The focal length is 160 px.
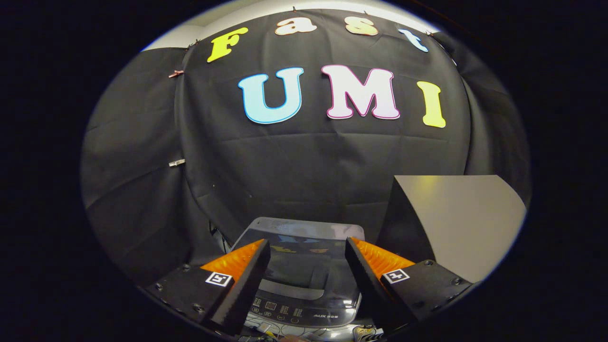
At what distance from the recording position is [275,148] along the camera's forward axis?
0.698 metres

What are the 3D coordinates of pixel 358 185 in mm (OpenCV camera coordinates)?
(246, 42, 728)

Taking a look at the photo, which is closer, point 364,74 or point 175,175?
point 364,74

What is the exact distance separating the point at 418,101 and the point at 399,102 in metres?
0.127

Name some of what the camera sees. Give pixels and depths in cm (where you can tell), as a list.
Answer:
- control panel (295, 311)
- black cloth wall (308, 166): 71.7 cm
- recessed handle strip (297, 290)
- pale grey box-like block (463, 218)

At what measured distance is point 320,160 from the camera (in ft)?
2.300

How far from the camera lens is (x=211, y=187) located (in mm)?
807

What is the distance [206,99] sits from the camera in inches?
23.96

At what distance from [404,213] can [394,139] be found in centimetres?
56.1

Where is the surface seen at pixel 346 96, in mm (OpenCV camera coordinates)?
(167, -404, 577)

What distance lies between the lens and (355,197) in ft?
2.474

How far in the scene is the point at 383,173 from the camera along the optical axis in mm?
693

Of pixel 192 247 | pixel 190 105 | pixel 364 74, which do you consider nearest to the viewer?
pixel 364 74

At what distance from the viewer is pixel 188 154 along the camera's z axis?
2.282 ft

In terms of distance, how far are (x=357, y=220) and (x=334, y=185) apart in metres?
0.286

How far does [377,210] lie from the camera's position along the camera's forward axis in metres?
0.771

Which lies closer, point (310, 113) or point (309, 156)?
point (310, 113)

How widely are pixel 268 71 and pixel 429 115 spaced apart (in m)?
0.829
